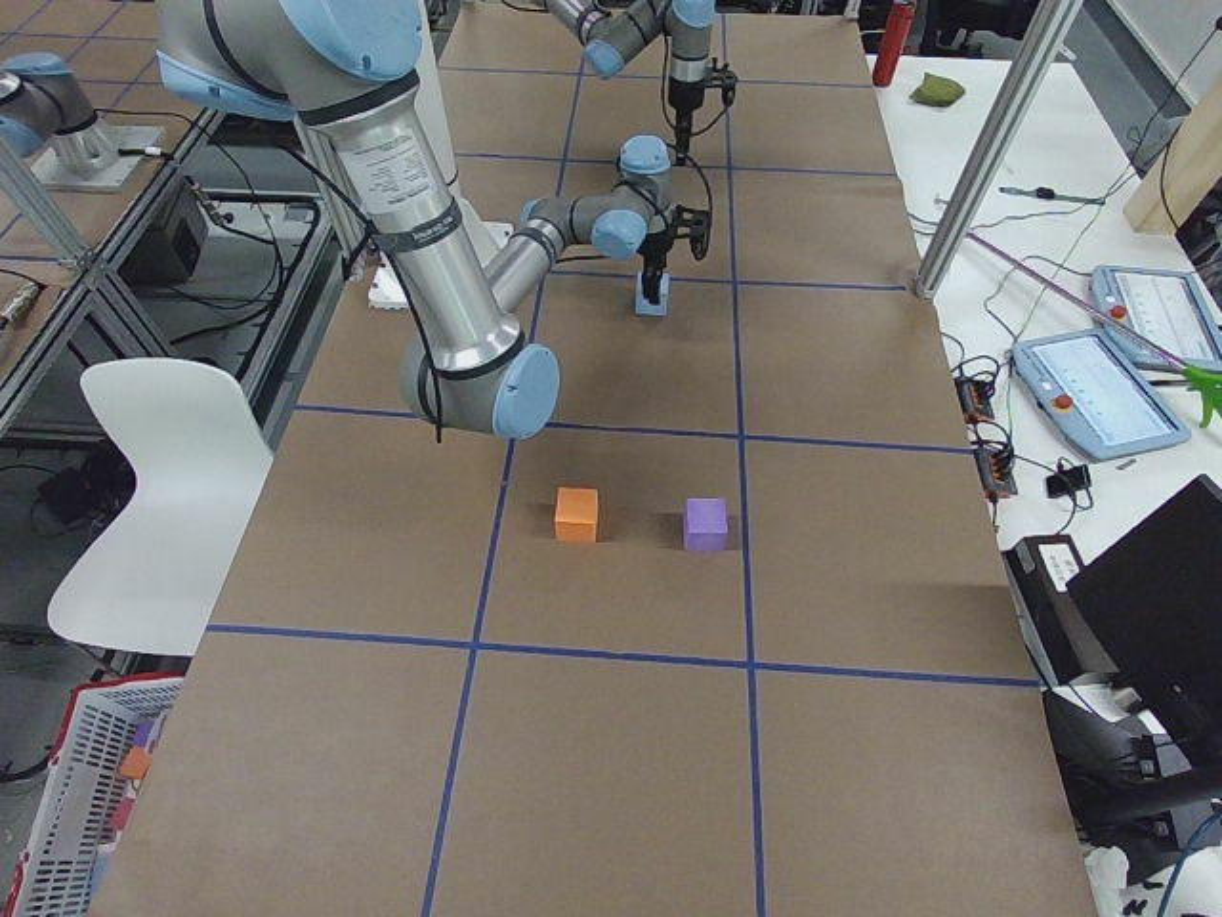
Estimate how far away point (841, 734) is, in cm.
95.2
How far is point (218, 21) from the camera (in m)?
0.597
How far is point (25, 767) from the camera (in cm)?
158.8
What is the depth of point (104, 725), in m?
1.639
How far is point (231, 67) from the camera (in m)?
0.626
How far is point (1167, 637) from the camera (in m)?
0.859
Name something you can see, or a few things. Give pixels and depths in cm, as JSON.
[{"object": "black laptop", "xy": [1154, 598], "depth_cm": 86.2}, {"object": "white plastic basket", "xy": [69, 837], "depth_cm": 149.0}, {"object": "aluminium frame post", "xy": [1045, 44], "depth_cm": 102.1}, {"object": "red bottle", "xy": [894, 41], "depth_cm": 198.7}, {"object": "reacher grabber stick", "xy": [1207, 381], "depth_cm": 133.1}]
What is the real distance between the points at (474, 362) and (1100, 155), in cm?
197.2
